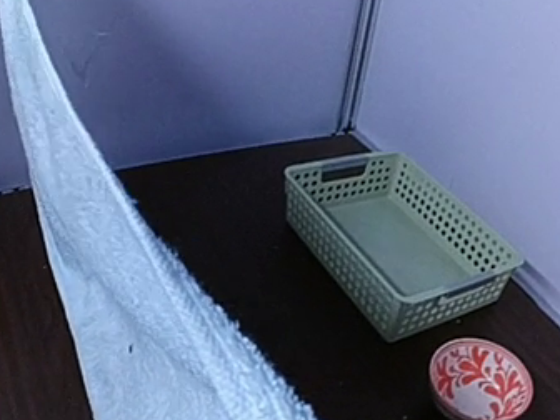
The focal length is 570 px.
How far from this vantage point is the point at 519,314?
0.703m

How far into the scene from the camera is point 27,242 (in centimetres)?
74.6

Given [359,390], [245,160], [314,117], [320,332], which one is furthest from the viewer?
[314,117]

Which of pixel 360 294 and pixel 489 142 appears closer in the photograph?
pixel 360 294

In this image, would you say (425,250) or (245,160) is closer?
(425,250)

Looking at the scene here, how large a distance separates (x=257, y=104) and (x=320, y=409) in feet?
2.106

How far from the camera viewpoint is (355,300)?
684mm

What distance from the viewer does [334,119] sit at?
3.772ft

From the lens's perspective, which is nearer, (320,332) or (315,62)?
(320,332)

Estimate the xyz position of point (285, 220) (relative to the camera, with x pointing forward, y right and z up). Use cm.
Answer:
(83.3, 0.9, -1.6)

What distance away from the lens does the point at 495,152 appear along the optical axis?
2.626 feet

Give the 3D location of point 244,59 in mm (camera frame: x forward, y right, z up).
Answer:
(987, -69, 267)

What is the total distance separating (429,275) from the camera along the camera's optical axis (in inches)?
29.45

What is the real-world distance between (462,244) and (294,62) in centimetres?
48.1

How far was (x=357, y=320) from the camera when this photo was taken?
0.672m

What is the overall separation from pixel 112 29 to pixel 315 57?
1.279 feet

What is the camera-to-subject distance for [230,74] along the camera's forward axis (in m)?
0.993

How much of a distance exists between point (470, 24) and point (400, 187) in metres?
0.281

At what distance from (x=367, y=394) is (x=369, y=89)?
66.0 cm

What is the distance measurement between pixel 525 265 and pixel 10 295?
71.6 centimetres

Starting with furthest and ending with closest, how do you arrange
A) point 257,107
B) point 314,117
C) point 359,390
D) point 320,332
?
point 314,117 > point 257,107 > point 320,332 > point 359,390

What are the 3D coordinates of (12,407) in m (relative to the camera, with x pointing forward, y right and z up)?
(0.529, -0.290, -0.196)

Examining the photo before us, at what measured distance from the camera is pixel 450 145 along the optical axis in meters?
0.888
